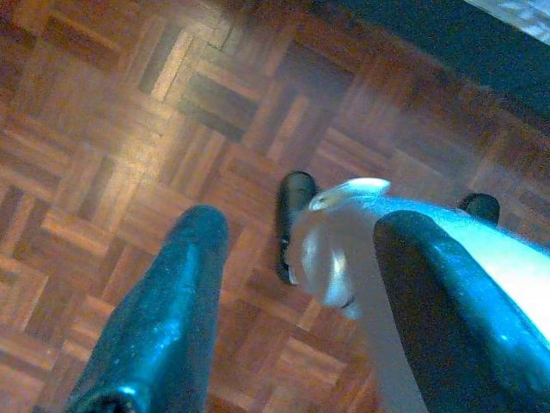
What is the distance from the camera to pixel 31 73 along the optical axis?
2.017 ft

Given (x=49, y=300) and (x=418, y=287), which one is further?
(x=49, y=300)

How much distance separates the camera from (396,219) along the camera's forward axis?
96 mm

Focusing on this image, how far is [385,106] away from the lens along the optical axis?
0.62 metres

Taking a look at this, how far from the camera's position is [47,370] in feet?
2.23

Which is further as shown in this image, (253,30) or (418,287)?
(253,30)

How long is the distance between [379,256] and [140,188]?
1.975 feet

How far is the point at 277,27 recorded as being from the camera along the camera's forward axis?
60.8cm

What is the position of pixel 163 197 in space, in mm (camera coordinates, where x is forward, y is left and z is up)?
(641, 207, 14)

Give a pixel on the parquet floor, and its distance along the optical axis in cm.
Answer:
(104, 145), 63.0 cm

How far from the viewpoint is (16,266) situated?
65.9 centimetres

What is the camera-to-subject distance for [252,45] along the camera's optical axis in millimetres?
613

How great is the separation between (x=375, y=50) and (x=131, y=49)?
0.43 m

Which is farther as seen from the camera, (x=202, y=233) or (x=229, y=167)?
(x=229, y=167)

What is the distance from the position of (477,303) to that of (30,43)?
0.78 meters

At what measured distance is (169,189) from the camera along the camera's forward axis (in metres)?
0.64

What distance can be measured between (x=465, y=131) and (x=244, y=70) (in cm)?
41.5

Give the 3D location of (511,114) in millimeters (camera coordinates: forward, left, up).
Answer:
(619, -427, 162)
